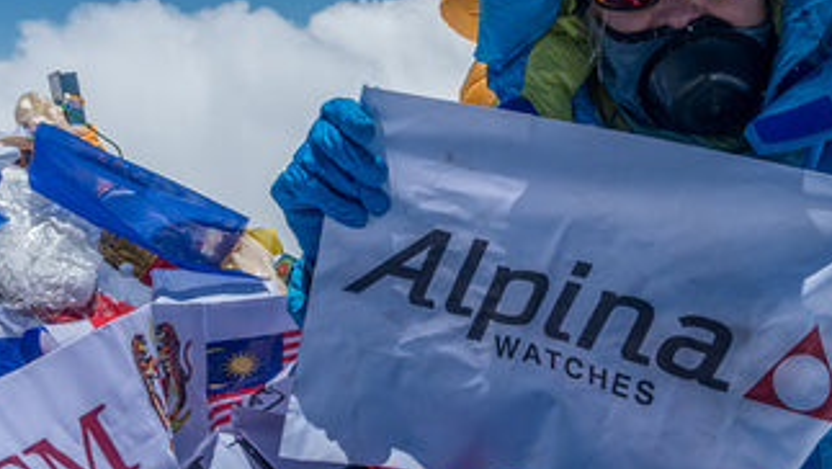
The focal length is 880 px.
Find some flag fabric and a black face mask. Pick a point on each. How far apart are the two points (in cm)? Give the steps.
Flag fabric: pixel (591, 323), depth ≈ 80.0 cm
Black face mask: pixel (689, 76), depth ≈ 78.0 cm
Gap in the image plane ≈ 23.8 cm
Depth gap = 80.0 - 78.0 = 2.0 cm
Straight-line distance = sqrt(gap in the image plane^2 + depth gap^2) = sqrt(23.8^2 + 2.0^2) = 23.9 cm
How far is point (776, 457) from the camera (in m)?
0.72
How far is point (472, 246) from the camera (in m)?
0.84
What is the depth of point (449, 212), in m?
0.85
